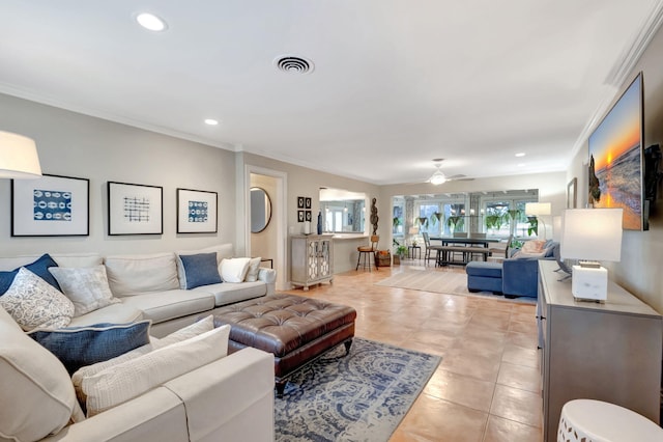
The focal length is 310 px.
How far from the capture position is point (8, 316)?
156cm

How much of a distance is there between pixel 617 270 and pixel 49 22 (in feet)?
13.8

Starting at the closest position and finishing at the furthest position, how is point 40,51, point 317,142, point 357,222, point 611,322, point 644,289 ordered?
point 611,322 < point 644,289 < point 40,51 < point 317,142 < point 357,222

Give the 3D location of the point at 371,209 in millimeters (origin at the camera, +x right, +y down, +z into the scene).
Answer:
(1139, -340, 8727)

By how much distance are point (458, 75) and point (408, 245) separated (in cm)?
911

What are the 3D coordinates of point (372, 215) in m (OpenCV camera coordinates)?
(1.16, -0.16, 8.69)

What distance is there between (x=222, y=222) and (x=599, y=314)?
4.31 m

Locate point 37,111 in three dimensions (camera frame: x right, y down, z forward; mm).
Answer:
(-2787, -1037, 2898)

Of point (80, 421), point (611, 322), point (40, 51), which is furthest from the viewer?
point (40, 51)

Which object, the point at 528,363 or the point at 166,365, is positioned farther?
the point at 528,363

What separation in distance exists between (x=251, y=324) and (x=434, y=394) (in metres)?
1.48

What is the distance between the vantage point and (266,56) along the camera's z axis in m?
2.15

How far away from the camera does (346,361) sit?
2.77 metres

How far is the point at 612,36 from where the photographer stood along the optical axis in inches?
76.4

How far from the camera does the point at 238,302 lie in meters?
3.58

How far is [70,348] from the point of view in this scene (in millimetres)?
1090

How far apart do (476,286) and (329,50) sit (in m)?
4.80

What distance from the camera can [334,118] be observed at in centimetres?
346

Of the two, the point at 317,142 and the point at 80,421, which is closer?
the point at 80,421

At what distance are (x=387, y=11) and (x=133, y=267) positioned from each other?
10.9ft

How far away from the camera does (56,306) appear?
90.0 inches

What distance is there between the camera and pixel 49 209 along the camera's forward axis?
2947 millimetres

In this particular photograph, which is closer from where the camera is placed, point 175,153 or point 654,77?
point 654,77
